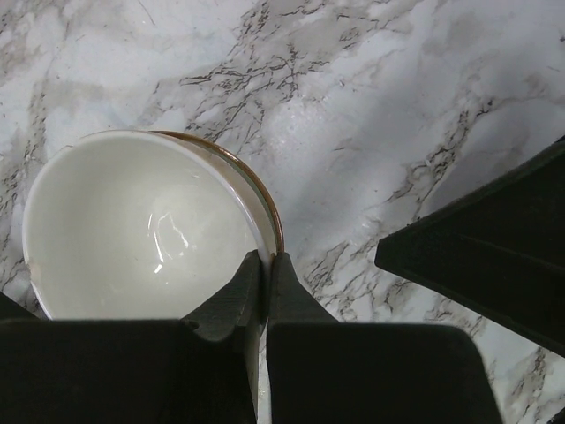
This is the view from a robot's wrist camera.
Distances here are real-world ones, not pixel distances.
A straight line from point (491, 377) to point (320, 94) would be 9.4 in long.
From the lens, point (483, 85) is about 9.3 in away.
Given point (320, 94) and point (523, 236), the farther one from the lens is point (320, 94).
